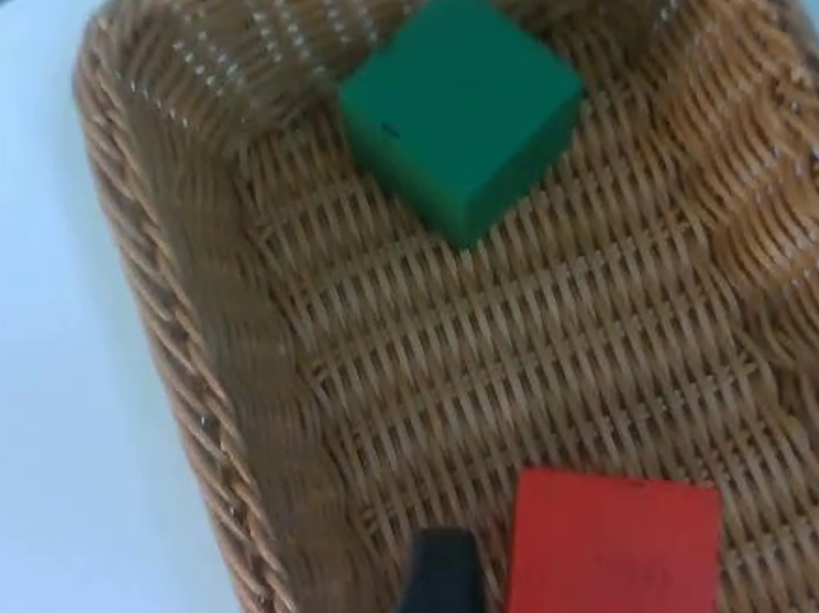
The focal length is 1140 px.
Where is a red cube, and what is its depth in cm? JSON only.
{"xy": [612, 580], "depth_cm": 28.0}
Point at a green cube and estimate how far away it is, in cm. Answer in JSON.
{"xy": [462, 107], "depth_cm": 31.7}
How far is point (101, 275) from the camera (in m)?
0.375
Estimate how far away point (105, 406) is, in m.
0.363
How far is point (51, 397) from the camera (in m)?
0.365
